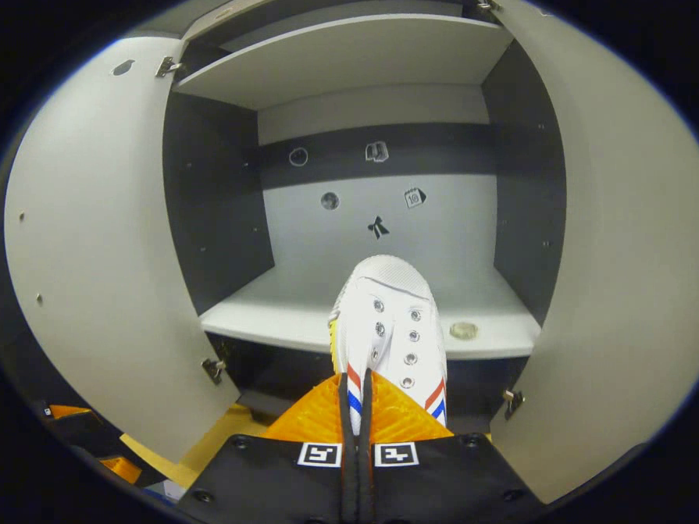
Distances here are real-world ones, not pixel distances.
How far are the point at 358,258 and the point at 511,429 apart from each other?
0.463 metres

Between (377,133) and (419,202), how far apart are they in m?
0.179

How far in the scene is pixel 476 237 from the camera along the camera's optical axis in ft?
1.494

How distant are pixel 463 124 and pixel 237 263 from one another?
0.544 m

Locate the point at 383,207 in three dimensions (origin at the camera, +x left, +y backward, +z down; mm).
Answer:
(-67, -482, -125)

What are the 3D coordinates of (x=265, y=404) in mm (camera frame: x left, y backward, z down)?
(150, -346, 281)

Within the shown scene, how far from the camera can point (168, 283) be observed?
27.8 cm

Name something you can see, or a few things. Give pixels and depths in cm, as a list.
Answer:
- shoe cabinet (302,308): 36.4 cm

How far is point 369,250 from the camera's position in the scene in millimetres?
522

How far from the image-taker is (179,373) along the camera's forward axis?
26.4cm

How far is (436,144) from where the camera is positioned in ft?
1.338

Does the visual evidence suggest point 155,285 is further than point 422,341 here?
Yes

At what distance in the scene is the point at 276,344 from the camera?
0.290 metres

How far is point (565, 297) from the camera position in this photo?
0.532ft

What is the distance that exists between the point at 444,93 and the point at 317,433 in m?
0.578

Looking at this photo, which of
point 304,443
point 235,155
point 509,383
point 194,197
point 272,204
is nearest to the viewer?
point 304,443

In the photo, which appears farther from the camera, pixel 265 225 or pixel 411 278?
pixel 265 225

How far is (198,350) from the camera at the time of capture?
0.317 metres
